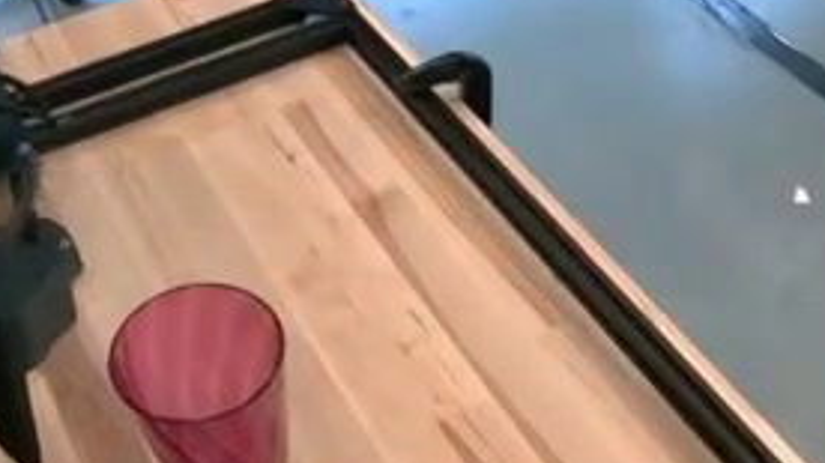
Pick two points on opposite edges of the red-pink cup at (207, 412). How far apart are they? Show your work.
Real span ≈ 8.2 cm
Endpoints: (150, 447), (279, 371)
Span in pixels = √((279 - 150)² + (447 - 371)²) = 150 px
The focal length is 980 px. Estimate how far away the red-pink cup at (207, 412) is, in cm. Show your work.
Distance from the camera = focal length · real span / span in pixels = 980 · 8.2 / 150 = 53.6 cm
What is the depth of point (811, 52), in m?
2.21
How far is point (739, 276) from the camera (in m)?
1.83
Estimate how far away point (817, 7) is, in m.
2.32
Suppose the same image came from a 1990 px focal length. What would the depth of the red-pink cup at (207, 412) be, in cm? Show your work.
Distance from the camera = focal length · real span / span in pixels = 1990 · 8.2 / 150 = 108.8 cm
